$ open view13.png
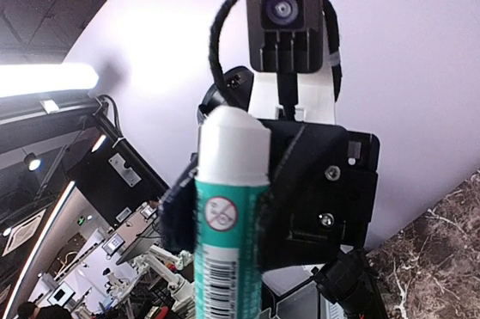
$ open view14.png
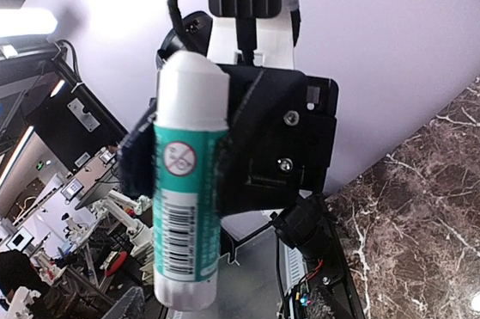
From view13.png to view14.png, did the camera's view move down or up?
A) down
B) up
A
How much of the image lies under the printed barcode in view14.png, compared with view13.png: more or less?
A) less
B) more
B
